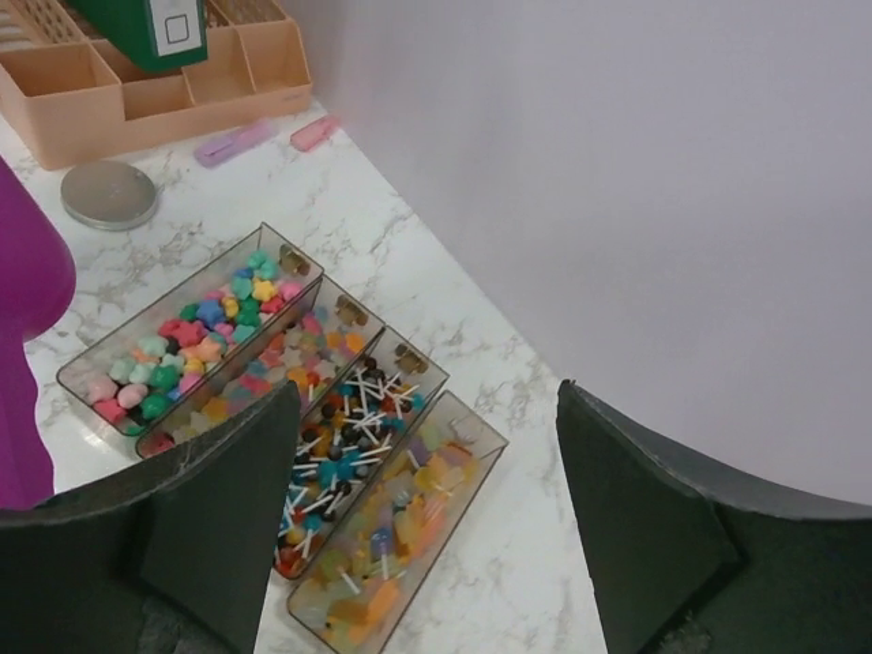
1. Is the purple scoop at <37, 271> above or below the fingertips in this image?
above
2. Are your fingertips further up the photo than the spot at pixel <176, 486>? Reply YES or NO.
YES
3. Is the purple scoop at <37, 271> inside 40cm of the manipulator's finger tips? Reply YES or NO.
YES
